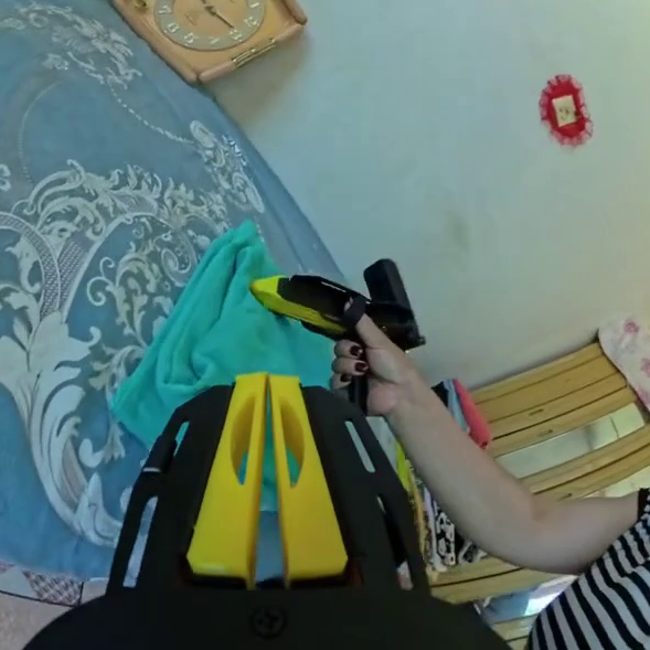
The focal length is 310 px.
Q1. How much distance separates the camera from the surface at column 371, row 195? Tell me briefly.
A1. About 111.2cm from the camera.

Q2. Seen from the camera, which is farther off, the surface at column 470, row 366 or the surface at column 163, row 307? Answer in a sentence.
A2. That would be the surface at column 470, row 366.

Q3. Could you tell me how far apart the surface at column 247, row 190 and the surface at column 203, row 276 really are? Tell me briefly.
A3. Somewhere around 44.8cm.

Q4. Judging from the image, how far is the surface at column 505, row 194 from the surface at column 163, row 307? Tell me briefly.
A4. Roughly 134.7cm.

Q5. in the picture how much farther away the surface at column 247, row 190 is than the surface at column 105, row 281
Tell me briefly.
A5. Close to 47.1cm.

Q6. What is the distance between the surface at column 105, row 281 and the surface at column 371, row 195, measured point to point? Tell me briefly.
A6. Close to 106.0cm.

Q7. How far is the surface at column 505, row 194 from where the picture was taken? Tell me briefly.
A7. Around 112.7cm.

